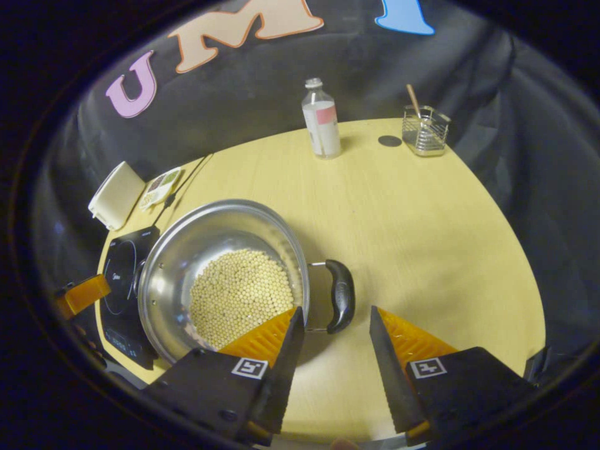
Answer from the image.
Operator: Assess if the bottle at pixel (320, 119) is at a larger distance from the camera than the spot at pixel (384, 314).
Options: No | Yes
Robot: Yes
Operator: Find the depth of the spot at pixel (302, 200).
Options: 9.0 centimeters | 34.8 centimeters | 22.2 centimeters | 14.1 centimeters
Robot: 34.8 centimeters
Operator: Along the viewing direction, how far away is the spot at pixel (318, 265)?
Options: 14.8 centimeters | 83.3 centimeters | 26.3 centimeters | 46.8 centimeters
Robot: 26.3 centimeters
